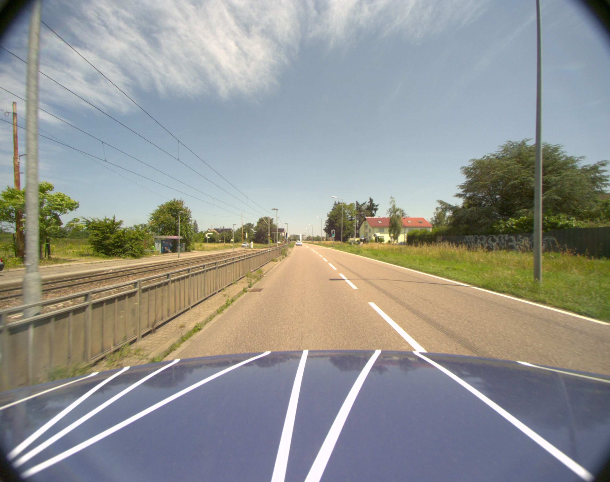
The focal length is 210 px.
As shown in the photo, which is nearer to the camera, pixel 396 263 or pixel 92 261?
pixel 396 263

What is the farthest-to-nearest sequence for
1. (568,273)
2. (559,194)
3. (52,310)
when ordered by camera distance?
(559,194) > (568,273) > (52,310)

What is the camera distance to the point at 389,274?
32.9ft

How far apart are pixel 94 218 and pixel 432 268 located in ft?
97.9

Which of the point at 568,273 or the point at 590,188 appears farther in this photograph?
the point at 590,188

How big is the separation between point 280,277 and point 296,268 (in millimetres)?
2813

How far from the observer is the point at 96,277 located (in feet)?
35.8

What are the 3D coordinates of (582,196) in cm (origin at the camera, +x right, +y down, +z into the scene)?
(2153, -365, 1668)

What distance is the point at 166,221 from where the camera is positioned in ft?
97.0

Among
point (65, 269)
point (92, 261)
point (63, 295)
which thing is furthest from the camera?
point (92, 261)

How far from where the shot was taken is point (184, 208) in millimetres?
32589

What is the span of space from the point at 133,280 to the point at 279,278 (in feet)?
22.2

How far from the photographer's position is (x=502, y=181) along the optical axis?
19862mm

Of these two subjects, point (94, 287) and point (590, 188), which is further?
point (590, 188)

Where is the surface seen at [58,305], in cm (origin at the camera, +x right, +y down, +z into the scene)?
(-680, 170, 588)

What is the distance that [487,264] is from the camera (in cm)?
1129

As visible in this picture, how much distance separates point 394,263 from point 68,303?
47.1ft

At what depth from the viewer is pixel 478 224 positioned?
963 inches

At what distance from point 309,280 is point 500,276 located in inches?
274

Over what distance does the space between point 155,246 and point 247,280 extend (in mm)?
26436

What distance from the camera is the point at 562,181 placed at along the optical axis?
16.7 meters

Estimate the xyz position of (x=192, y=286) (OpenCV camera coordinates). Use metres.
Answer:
(-2.56, 0.97, 4.83)

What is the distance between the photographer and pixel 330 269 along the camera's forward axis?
12049 mm
